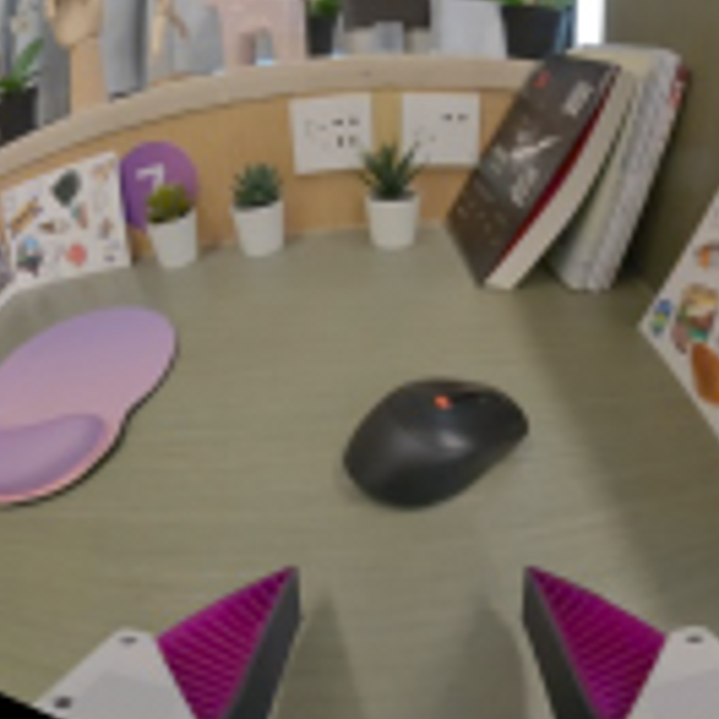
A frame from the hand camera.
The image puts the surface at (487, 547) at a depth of 22 cm.
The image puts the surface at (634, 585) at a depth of 19 cm.
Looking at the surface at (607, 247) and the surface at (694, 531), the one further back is the surface at (607, 247).
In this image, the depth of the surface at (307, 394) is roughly 33 cm.
